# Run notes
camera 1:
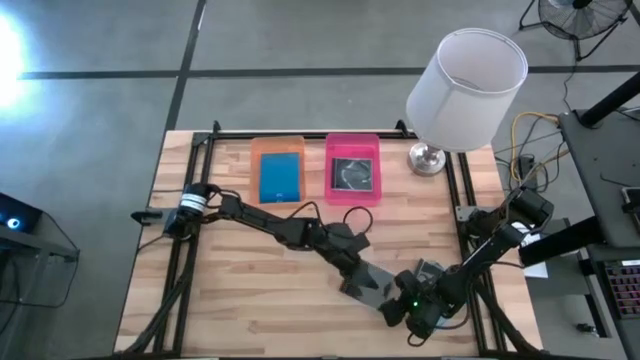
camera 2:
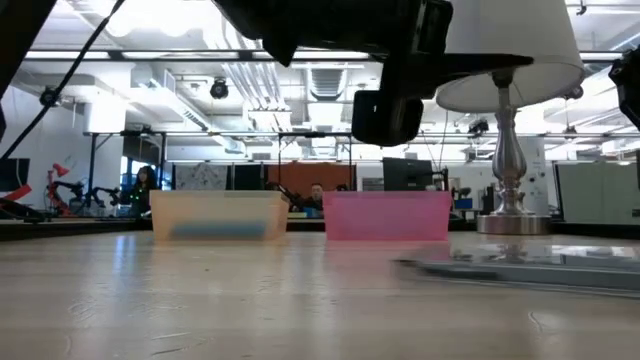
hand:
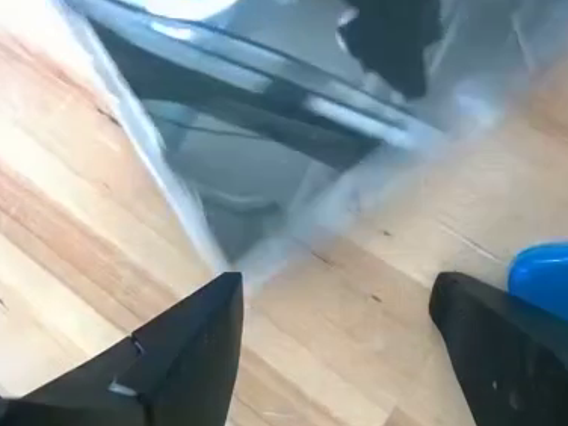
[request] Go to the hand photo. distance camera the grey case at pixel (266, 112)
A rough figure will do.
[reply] roughly 15 cm
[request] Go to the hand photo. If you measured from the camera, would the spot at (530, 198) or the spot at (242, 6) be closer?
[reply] the spot at (530, 198)
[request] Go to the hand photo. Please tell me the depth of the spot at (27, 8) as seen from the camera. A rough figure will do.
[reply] roughly 12 cm
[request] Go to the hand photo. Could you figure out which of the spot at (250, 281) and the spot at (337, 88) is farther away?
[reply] the spot at (250, 281)
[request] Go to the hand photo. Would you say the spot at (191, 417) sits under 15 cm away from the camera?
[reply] yes
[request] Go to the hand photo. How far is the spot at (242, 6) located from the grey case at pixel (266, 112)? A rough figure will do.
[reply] roughly 3 cm
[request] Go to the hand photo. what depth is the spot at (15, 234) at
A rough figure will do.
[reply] roughly 14 cm
